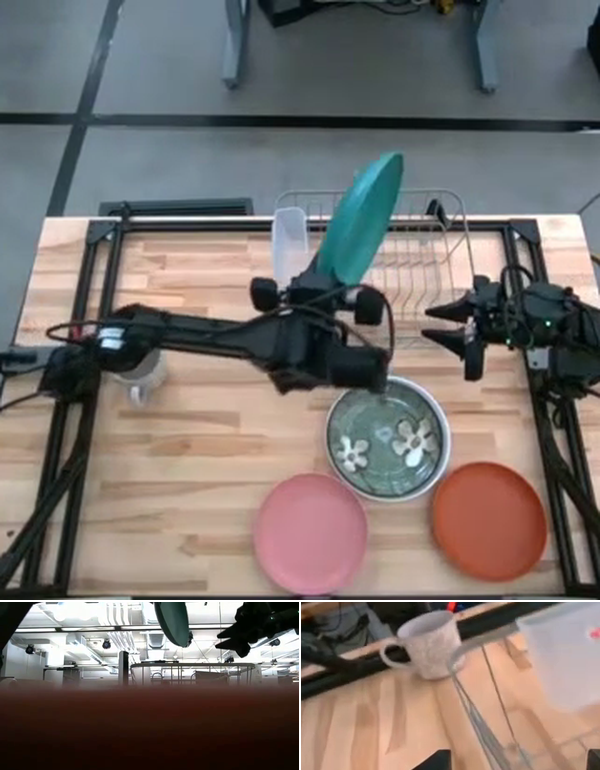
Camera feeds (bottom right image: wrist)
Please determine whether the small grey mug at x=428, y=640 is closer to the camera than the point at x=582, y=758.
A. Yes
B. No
B.
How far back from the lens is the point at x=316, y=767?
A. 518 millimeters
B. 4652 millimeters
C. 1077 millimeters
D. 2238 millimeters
A.
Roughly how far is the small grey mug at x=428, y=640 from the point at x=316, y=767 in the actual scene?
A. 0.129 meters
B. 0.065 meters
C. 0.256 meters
C.
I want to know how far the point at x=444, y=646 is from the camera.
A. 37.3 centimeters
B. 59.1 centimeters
B.
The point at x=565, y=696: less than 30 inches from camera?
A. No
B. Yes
B.
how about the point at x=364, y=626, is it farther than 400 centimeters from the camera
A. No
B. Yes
A.
